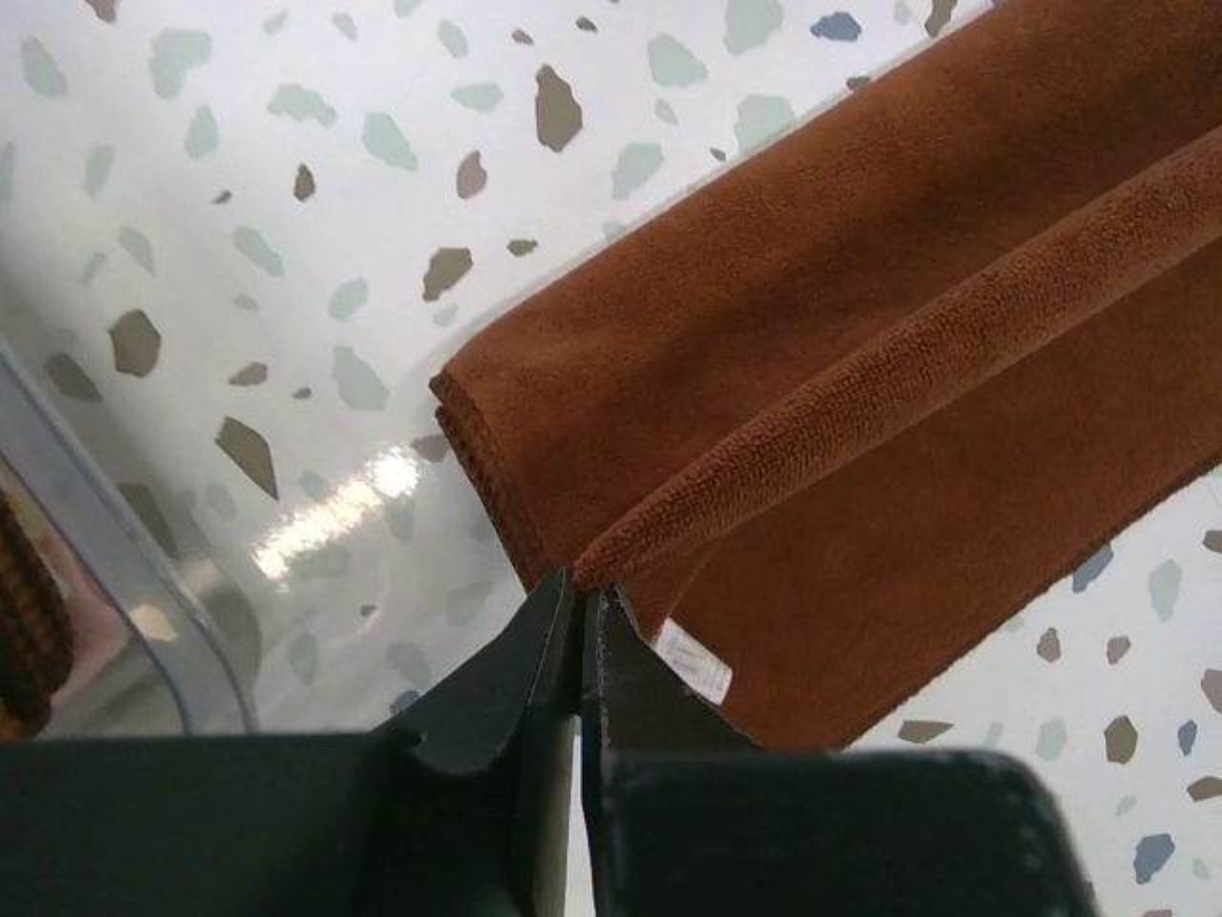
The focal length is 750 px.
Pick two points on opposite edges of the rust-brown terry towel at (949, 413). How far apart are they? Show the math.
Real size ≈ 16.3 cm
Endpoints: (777, 143), (1053, 577)
Size in the image = sqrt((1053 - 777)^2 + (577 - 143)^2) = 514 px
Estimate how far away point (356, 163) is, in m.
0.22
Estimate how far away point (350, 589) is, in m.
0.22
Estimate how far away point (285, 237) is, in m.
0.22
